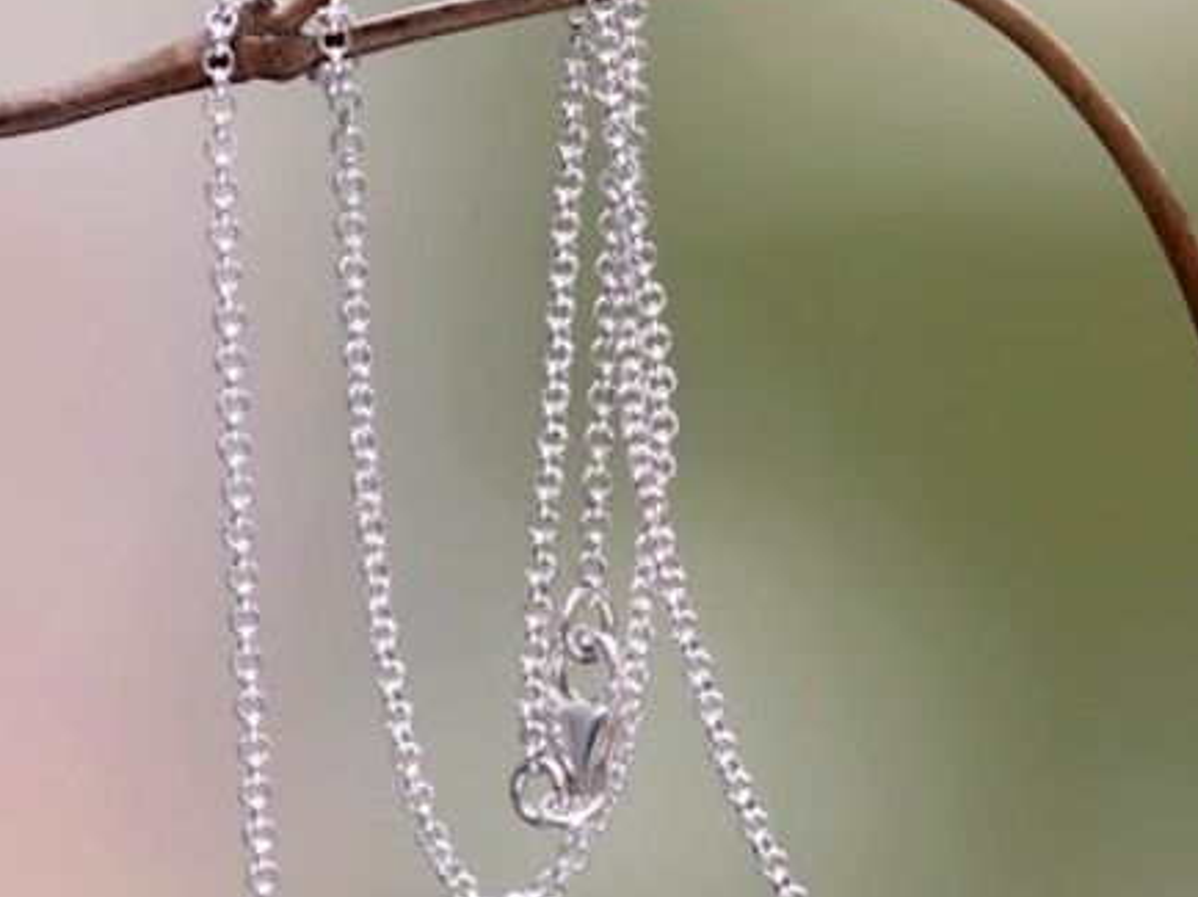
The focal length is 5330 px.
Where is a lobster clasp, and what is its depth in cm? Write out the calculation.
Pixel: (572, 727)
Edge pixels: (553, 823), (594, 600)
Size in pixels = √((594 − 553)² + (823 − 600)²) = 227 px
Real size ≈ 1.1 cm
Distance from the camera = focal length × real size / size in pixels = 5330 × 1.1 / 227 = 25.8 cm
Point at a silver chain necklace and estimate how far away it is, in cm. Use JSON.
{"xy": [572, 807], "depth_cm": 25.0}
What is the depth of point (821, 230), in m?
0.307
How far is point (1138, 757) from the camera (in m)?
0.310
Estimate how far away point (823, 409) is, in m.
0.308
